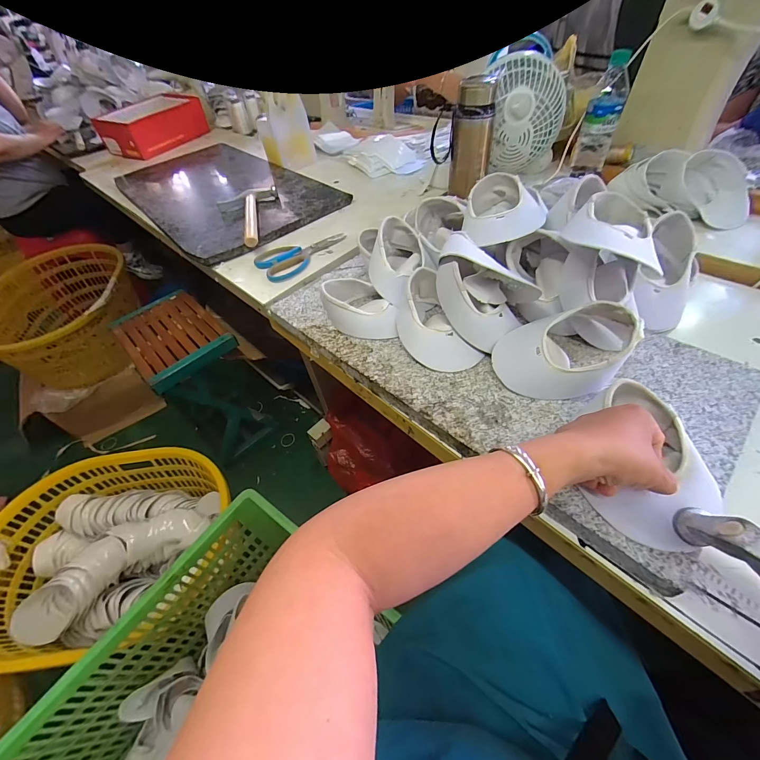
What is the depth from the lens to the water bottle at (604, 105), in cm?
67.4
